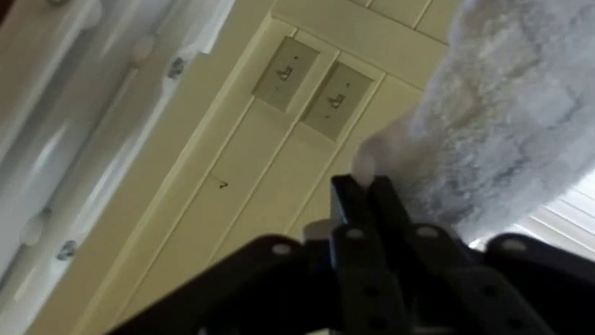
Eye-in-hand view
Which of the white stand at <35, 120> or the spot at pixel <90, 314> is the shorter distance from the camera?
the white stand at <35, 120>
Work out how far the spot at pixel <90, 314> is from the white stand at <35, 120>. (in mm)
~830 mm
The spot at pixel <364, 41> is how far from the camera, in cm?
~86.4 cm
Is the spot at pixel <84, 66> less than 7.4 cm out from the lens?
no
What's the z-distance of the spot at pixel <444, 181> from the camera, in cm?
~16.0 cm
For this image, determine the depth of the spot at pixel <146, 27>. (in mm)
~187 mm
